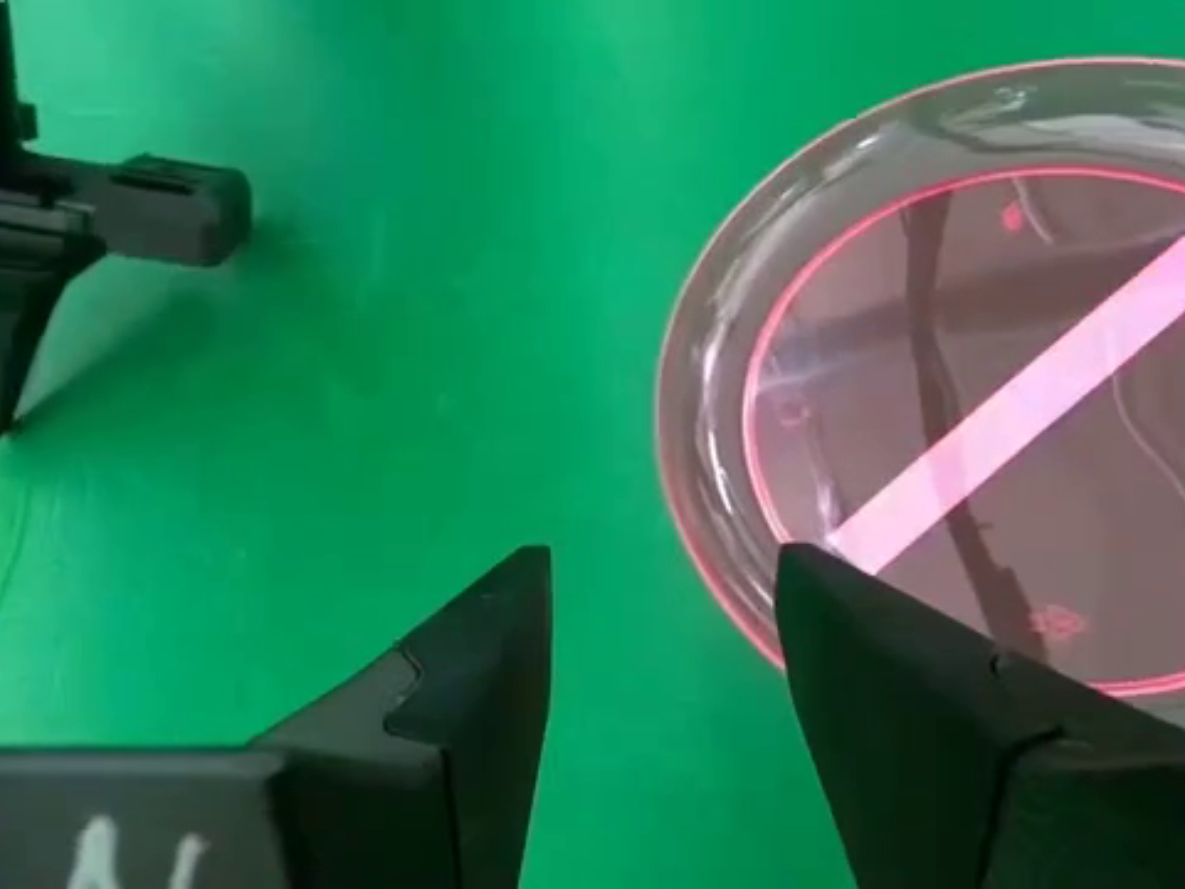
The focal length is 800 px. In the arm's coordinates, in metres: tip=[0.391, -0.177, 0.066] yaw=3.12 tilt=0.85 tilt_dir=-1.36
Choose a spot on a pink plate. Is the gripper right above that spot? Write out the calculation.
Pink plate: pixel (1025, 406)
Where the gripper would land: (715, 675)
Error right in the image: about 0.066 m
Error up in the image: about 0.047 m
Image right, in the arm's axes = (cos(yaw), sin(yaw)) = (cos(3.12), sin(3.12)) = (-1.000, 0.022)
Image up, in the arm's axes = (-sin(yaw), cos(yaw)) = (-0.022, -1.000)
Move = error right * image right + error up * image up = 0.066 * (-1.000, 0.022) + 0.047 * (-0.022, -1.000) = (-0.067, -0.046) m
Goal = tip + move = (0.391, -0.177) + (-0.067, -0.046) = (0.324, -0.223) m
Distance to move = sqrt((-0.067)^2 + (-0.046)^2) = 0.081 m
Lined up (within 0.02 m)? 0.081 >= 0.02, so no
